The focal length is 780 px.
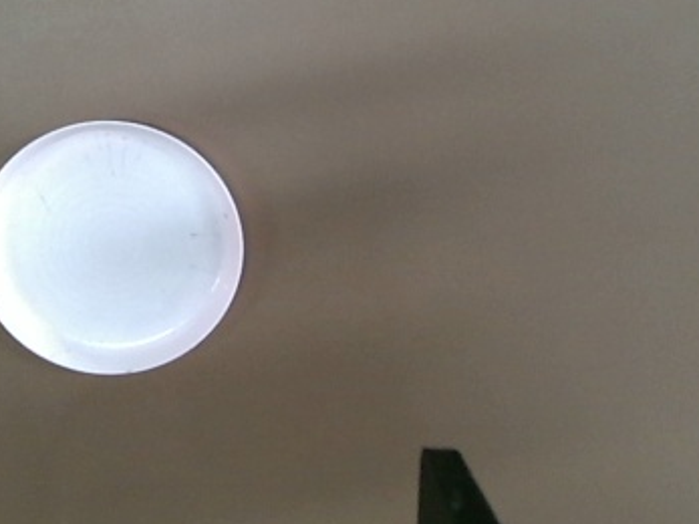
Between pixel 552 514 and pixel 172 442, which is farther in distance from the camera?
pixel 552 514

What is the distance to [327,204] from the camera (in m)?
0.567

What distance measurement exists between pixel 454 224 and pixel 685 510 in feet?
1.110

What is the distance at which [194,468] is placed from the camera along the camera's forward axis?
615 millimetres

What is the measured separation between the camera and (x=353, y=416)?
627 millimetres

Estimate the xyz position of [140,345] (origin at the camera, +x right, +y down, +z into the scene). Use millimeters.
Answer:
(-154, 61, 565)

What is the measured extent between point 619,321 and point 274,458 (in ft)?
0.953

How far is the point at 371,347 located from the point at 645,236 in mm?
226

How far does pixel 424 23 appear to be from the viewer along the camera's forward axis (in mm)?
538

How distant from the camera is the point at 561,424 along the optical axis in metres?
0.667

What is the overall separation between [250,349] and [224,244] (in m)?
0.088

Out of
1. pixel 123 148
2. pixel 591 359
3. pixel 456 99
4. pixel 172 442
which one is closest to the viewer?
pixel 123 148

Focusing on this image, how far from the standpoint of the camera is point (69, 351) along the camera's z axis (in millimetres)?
552

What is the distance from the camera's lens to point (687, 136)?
0.607 m

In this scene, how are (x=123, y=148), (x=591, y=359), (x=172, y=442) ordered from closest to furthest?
(x=123, y=148) < (x=172, y=442) < (x=591, y=359)

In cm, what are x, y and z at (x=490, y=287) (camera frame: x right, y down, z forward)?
(10.5, 1.8, 61.5)

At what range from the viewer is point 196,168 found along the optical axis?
20.78 inches

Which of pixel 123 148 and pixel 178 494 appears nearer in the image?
pixel 123 148

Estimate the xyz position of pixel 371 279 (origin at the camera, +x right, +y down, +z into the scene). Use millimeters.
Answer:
(15, 12, 593)

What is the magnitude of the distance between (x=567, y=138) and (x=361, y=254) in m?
0.173

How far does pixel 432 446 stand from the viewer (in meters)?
0.650

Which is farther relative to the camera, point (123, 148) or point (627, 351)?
point (627, 351)

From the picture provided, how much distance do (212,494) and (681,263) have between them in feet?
1.339
